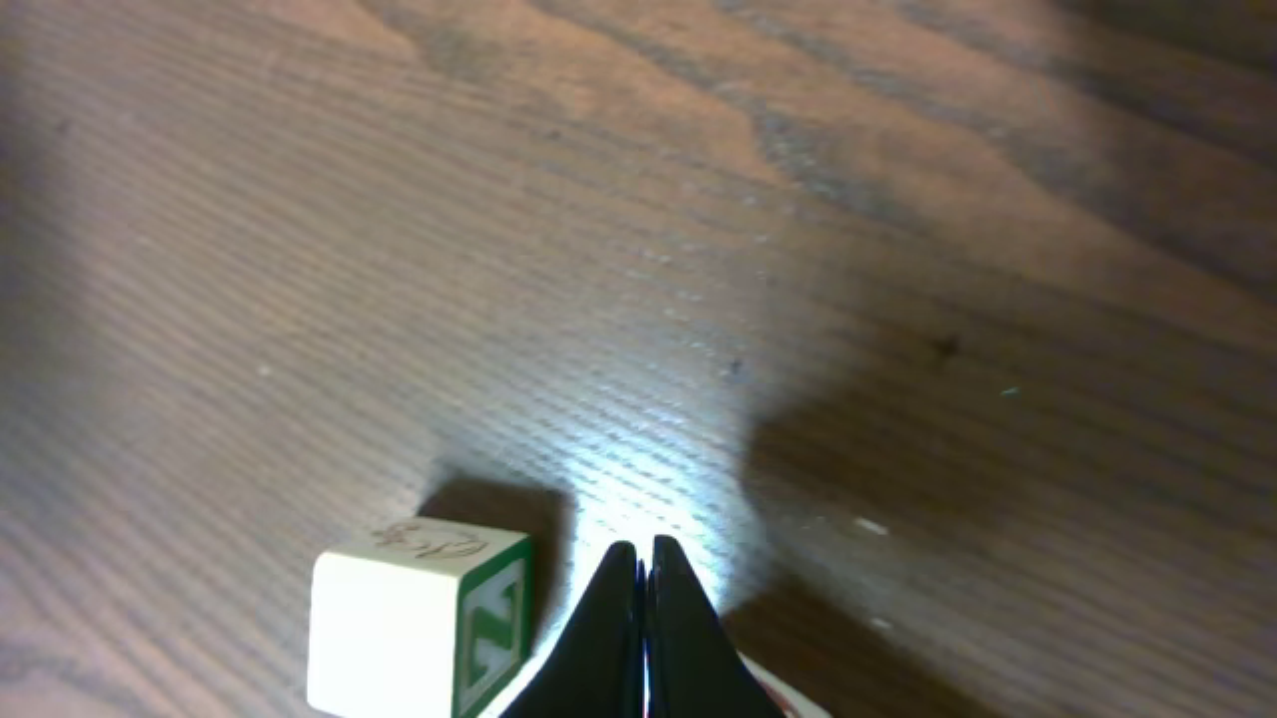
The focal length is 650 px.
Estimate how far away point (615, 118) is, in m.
0.13
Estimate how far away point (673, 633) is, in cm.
6.6
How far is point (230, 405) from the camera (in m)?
0.16
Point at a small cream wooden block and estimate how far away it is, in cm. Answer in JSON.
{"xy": [420, 589], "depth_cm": 11.2}
